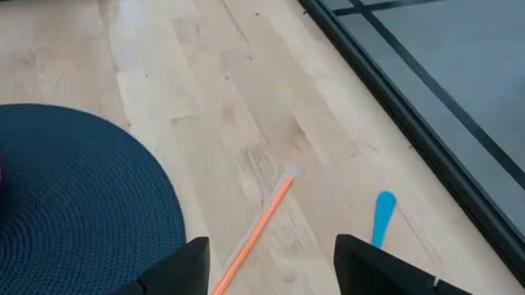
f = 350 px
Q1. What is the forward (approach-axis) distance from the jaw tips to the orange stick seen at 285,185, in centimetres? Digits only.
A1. 24.4

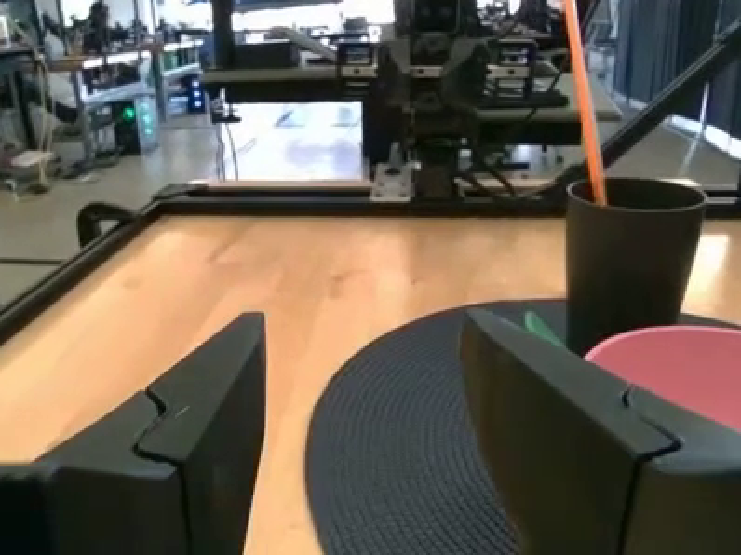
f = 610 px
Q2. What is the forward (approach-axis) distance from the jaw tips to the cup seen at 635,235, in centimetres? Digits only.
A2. 22.1

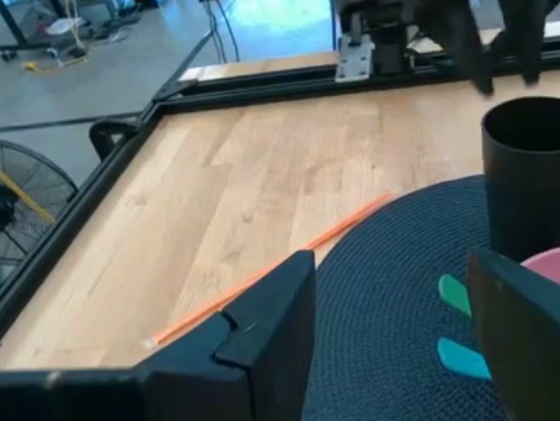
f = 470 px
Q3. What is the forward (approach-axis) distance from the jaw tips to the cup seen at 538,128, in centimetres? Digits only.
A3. 25.7

